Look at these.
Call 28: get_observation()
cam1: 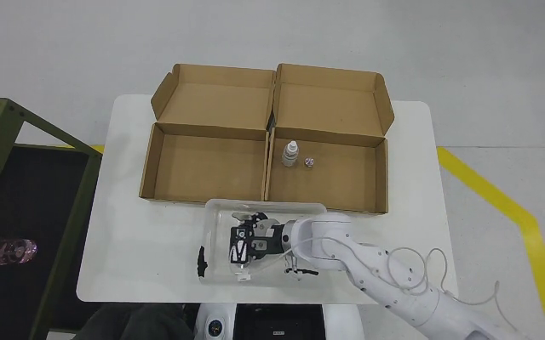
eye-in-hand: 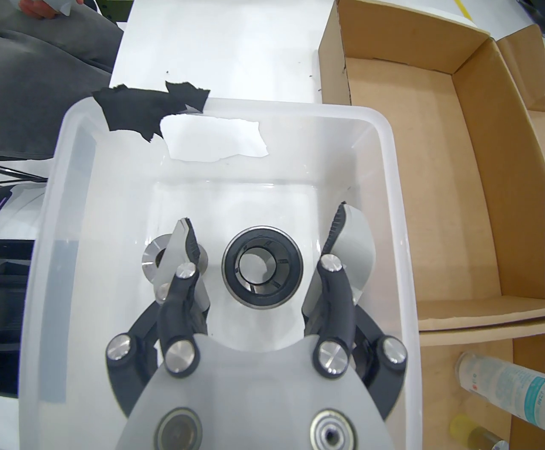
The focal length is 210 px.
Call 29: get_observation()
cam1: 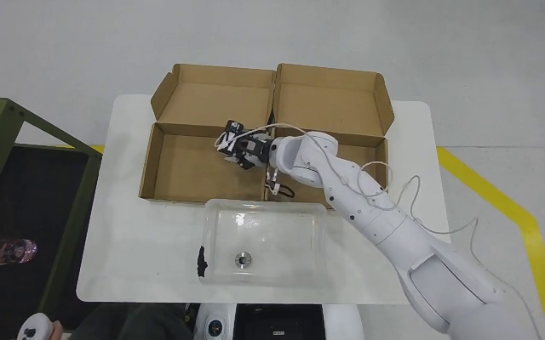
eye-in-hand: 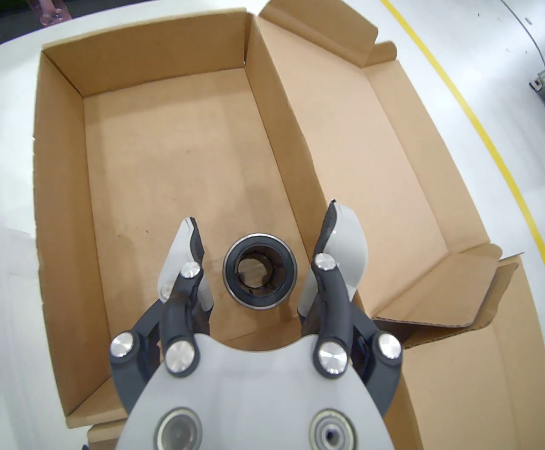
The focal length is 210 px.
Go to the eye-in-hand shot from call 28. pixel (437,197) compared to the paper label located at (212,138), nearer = the paper label located at (212,138)
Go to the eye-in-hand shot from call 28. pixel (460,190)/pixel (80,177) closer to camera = pixel (80,177)
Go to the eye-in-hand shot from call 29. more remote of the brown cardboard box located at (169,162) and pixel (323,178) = the brown cardboard box located at (169,162)
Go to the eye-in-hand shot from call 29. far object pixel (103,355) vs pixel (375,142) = pixel (375,142)
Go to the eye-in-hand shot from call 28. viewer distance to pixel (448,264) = 20.6 cm
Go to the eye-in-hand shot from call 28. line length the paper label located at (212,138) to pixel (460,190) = 28.2 cm
